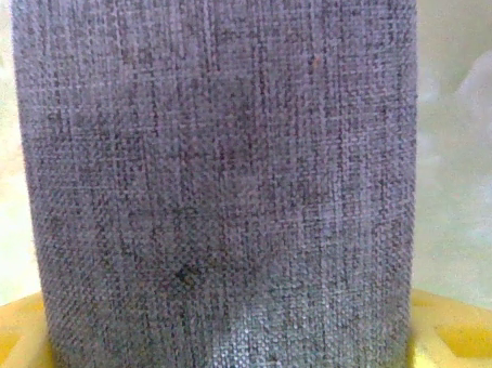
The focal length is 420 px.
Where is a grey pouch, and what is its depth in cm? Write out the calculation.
Position in the image: (217, 118)
Endpoints: (22, 138), (415, 138)
Apparent size = 415 - 22 = 393 px
Real size ≈ 5.7 cm
Depth = focal length × real size / apparent size = 420 × 5.7 / 393 = 6.1 cm
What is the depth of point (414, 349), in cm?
6.6
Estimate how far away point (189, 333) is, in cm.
6.0
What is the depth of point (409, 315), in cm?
6.6
